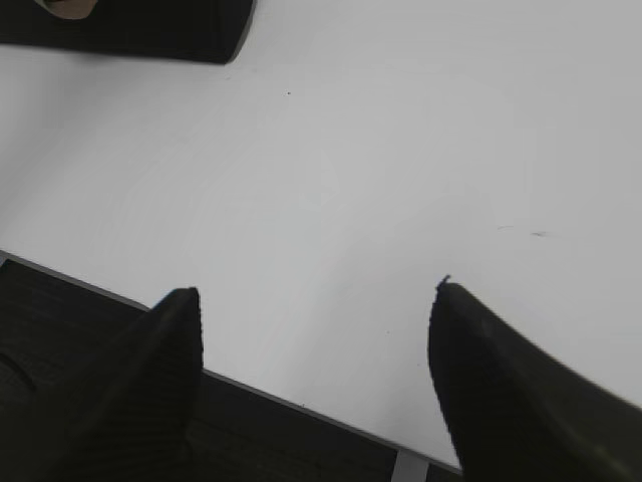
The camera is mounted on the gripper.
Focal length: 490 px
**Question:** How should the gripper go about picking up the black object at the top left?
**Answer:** Move up and left to bring it fully into view before choosing a grasp.

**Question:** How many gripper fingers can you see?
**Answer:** Two fingers

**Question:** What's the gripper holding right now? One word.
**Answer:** Nothing

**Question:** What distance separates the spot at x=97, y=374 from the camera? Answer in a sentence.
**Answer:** The depth at the spot at x=97, y=374 is 3.2 inches.

